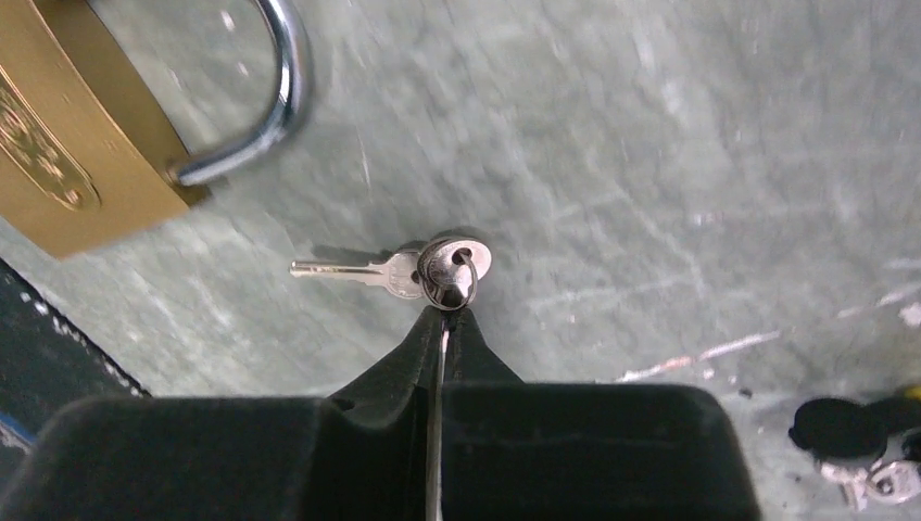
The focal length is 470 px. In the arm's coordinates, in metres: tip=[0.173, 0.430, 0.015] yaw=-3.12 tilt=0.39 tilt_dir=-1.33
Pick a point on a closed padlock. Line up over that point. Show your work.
Closed padlock: at (66, 163)
Where the gripper would land: (452, 311)
Gap right in the picture ≈ -0.095 m
Gap up in the picture ≈ 0.052 m
Picture right, in the arm's axes = (cos(yaw), sin(yaw)) = (cos(-3.12), sin(-3.12)) = (-1.000, -0.022)
Picture up, in the arm's axes = (-sin(yaw), cos(yaw)) = (0.022, -1.000)
Move = gap right · picture right + gap up · picture up = -0.095 · (-1.000, -0.022) + 0.052 · (0.022, -1.000) = (0.096, -0.050) m
Goal = tip + move = (0.173, 0.430) + (0.096, -0.050) = (0.269, 0.380) m
Length of the move = √(0.096² + (-0.050)²) = 0.108 m
Lined up before moving (within 0.02 m)? 0.108 ≥ 0.02, so no
